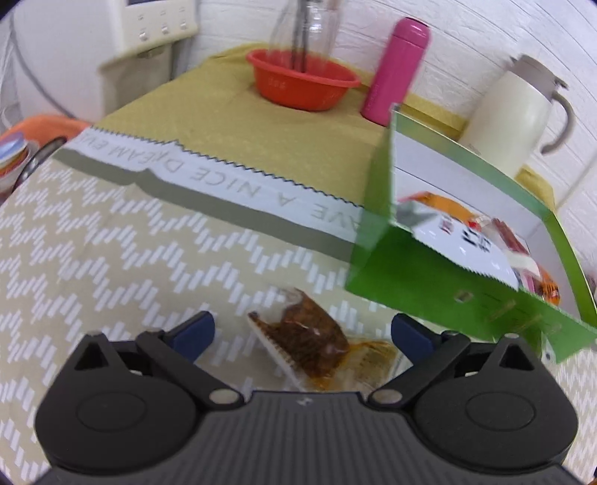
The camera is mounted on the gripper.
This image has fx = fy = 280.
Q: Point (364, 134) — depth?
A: Looks like 375 millimeters.
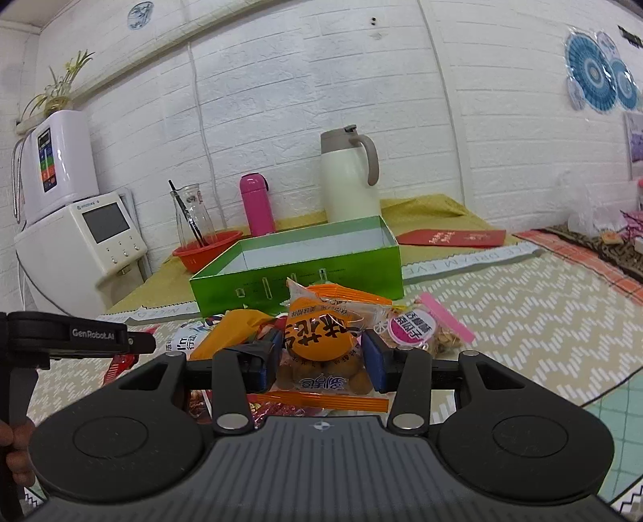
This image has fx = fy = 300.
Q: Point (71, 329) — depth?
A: Looks like 116 millimeters.
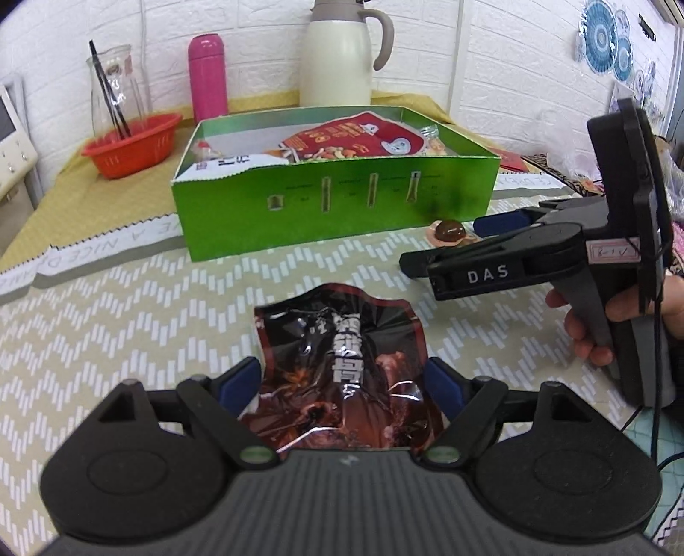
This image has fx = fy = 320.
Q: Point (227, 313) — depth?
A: Looks like 198 millimeters.
